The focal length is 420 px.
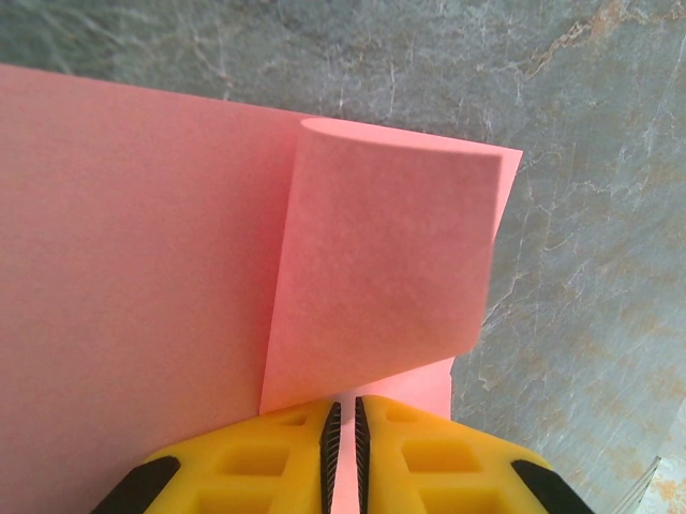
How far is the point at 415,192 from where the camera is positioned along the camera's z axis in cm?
8.2

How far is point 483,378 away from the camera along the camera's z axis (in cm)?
13.6

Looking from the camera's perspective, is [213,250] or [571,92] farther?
[571,92]

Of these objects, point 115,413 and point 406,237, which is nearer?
point 115,413

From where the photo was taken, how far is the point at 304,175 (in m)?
0.067

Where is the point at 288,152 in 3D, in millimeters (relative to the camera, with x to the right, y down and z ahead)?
(-7, -16, 65)

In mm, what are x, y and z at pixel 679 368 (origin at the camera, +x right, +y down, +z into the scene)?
(331, 108, 406)

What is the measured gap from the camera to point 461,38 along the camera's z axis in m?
0.079

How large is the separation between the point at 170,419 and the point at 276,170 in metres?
0.043

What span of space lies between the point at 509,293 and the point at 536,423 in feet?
0.312

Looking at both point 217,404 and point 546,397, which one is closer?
point 217,404

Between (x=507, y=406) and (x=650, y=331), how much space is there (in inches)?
6.94

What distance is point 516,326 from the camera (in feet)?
0.451

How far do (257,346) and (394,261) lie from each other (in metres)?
0.032

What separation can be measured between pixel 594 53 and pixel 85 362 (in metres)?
0.134

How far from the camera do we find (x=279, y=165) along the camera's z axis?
0.065 metres

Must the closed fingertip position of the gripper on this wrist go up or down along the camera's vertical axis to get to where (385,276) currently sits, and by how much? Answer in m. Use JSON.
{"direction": "up", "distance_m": 0.031}

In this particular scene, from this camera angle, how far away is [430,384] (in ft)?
0.371

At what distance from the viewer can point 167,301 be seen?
6.1 centimetres

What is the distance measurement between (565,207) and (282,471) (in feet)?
0.373

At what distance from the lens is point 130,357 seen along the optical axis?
6.0cm

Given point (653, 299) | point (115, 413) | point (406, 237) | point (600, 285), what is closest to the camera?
point (115, 413)

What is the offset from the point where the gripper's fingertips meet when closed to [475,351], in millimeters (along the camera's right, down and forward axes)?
(40, -7, 32)

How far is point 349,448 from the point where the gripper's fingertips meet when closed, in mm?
13

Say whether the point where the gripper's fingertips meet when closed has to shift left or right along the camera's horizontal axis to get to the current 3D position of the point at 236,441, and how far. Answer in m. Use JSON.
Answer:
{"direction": "left", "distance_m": 0.018}

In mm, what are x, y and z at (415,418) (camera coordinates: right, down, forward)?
(14, 30, 78)

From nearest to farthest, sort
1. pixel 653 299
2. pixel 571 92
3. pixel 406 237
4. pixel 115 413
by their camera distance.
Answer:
pixel 115 413
pixel 406 237
pixel 571 92
pixel 653 299
